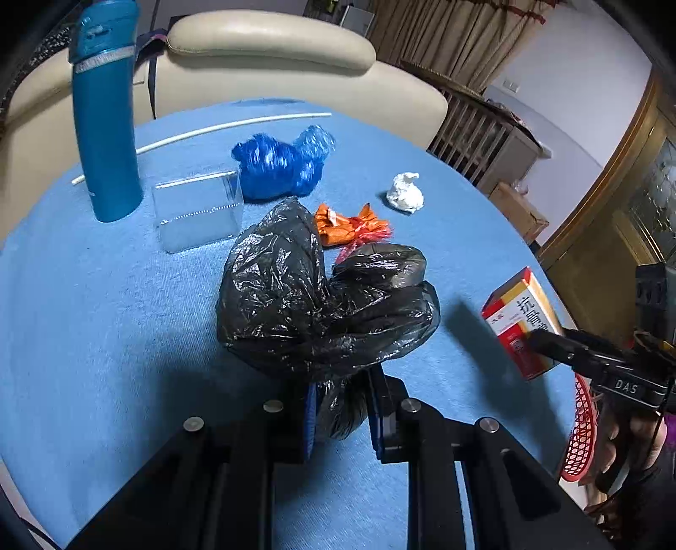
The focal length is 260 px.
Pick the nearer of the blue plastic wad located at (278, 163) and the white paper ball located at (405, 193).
The blue plastic wad
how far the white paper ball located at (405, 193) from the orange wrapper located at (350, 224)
109 millimeters
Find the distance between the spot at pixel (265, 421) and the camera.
71 millimeters
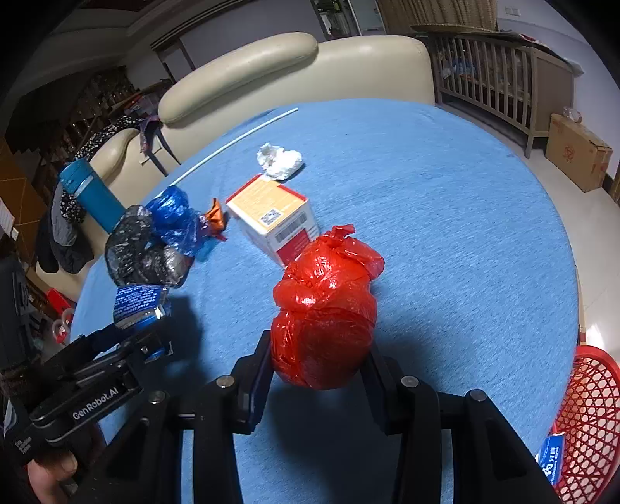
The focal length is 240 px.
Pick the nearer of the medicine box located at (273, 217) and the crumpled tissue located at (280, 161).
The medicine box
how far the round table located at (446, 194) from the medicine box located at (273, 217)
167 millimeters
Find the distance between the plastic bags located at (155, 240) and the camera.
238 millimeters
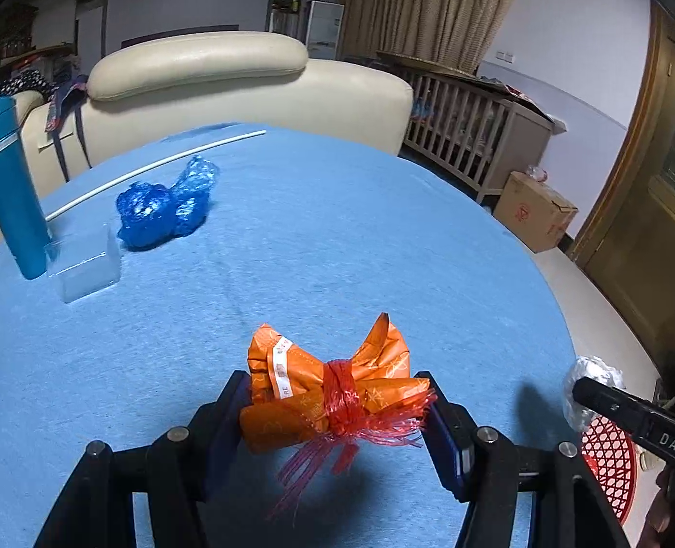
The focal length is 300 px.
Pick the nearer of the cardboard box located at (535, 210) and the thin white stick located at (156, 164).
The thin white stick
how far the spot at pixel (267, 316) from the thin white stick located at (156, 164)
394 millimeters
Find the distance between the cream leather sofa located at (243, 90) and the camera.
560 millimeters
